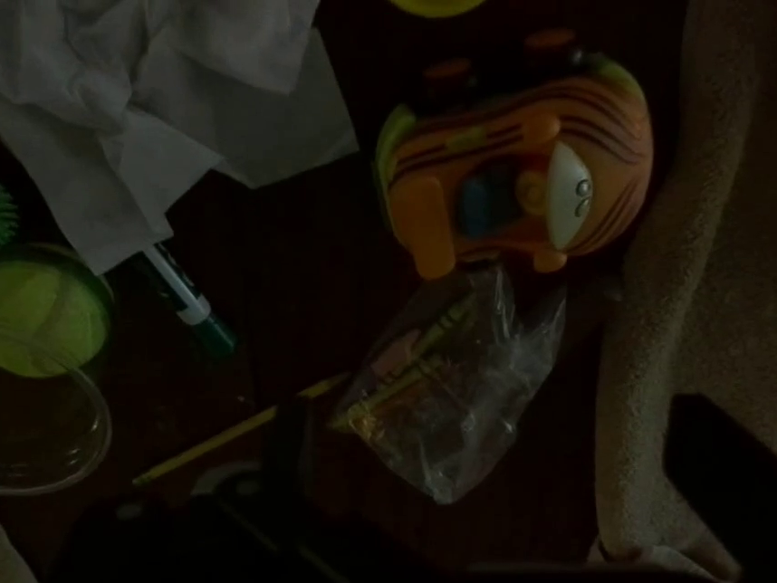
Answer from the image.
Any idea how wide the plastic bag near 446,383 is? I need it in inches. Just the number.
3.4
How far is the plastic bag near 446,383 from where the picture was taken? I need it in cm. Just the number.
37.7
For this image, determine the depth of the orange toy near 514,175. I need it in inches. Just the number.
10.9
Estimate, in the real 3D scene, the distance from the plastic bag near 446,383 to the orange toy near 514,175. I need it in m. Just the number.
0.140
